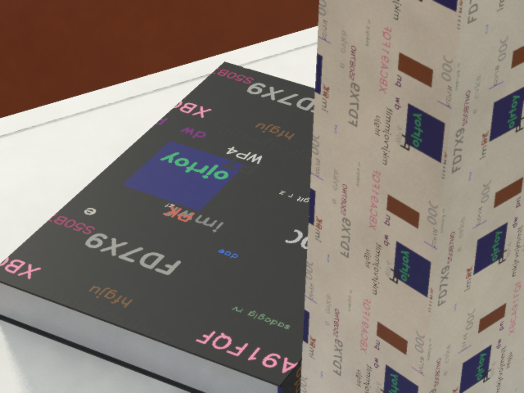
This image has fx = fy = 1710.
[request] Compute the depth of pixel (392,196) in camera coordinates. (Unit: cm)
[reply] 55.2
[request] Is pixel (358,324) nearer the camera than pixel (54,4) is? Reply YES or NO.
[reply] YES
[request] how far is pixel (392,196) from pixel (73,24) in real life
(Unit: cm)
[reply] 97.4
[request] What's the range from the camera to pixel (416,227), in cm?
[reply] 54.9
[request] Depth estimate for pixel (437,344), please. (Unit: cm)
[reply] 57.3
